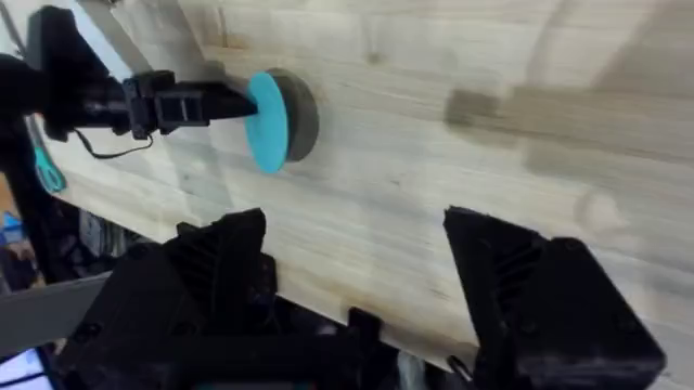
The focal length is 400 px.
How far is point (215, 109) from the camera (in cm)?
43.8
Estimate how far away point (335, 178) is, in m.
0.47
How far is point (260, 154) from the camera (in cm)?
48.1
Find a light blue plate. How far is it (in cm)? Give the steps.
Position in the image: (266, 124)
Endpoints: (267, 73), (267, 172)
Size in pixels = 172 − 73 = 99 px
True size ≈ 11.5 cm
Distance = focal length × true size / size in pixels = 400 × 11.5 / 99 = 46.5 cm
